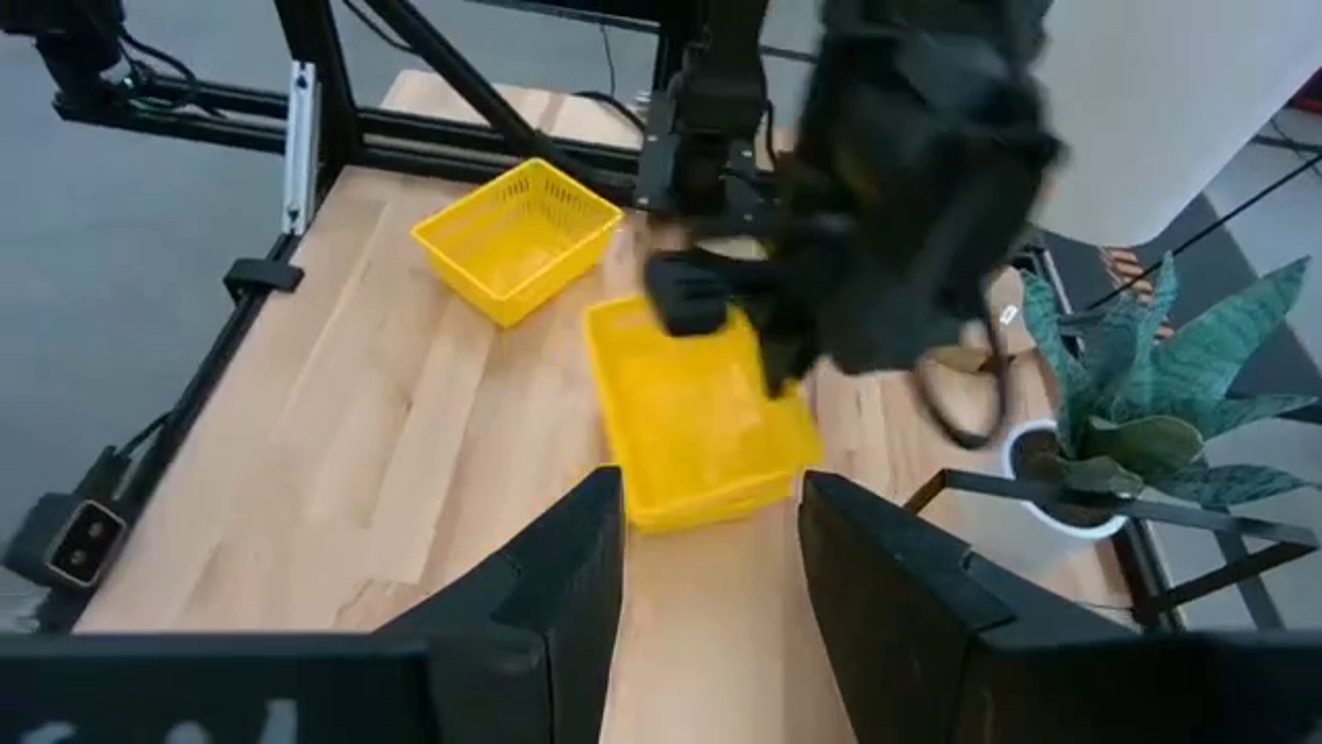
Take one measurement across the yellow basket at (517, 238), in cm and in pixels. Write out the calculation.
Physical span ≈ 12.3 cm
Edges: (485, 184), (561, 288)
Span in pixels = sqrt((561 - 485)^2 + (288 - 184)^2) = 129 px
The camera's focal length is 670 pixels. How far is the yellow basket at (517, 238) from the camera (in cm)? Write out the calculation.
Distance from the camera = focal length * physical span / span in pixels = 670 * 12.3 / 129 = 63.9 cm
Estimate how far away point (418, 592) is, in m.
0.447
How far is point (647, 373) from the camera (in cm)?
56.1
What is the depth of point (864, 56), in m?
0.252
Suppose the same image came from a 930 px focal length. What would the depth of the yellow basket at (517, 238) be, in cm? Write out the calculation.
Distance from the camera = focal length * physical span / span in pixels = 930 * 12.3 / 129 = 88.7 cm
